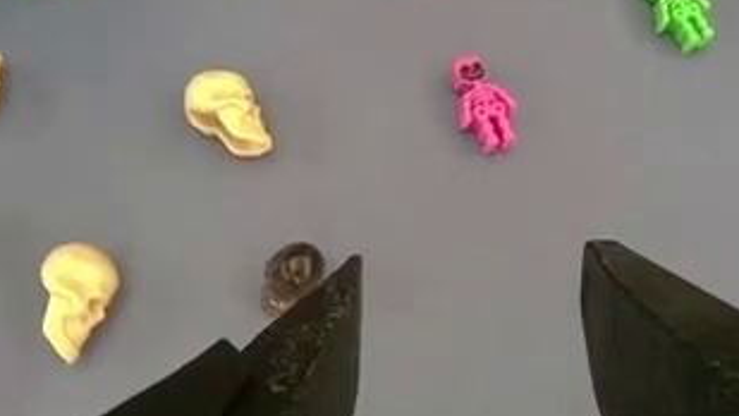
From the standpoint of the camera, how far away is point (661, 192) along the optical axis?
0.266 metres

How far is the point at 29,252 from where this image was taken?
249mm

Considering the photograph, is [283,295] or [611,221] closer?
[283,295]

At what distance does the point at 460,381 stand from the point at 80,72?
0.166m

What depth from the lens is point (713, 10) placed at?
0.958 feet

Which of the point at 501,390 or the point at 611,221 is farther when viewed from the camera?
the point at 611,221

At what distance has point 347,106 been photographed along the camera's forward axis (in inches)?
10.67

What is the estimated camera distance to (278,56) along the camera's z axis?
0.906 feet

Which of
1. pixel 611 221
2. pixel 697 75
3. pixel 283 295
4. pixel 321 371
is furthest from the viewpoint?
pixel 697 75

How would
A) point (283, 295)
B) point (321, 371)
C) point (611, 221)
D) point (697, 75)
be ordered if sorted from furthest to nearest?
point (697, 75)
point (611, 221)
point (283, 295)
point (321, 371)

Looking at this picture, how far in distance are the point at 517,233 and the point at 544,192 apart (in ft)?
0.059

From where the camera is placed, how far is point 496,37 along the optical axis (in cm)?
28.3

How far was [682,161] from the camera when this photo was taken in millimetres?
270

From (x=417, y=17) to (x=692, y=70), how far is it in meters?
0.104

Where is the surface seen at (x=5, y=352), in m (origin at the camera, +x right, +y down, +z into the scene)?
(-0.109, 0.043, 0.239)

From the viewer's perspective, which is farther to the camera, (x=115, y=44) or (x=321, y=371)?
(x=115, y=44)

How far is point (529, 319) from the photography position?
24.9 centimetres

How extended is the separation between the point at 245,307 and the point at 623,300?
0.173m

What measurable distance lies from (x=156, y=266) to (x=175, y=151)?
40 millimetres

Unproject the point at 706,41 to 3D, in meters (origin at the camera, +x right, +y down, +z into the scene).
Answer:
(0.128, -0.063, 0.287)

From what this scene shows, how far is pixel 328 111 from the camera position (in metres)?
0.270

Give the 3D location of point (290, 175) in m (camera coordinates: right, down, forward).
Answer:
(-0.026, -0.011, 0.261)

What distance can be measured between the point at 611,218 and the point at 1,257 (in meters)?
0.199
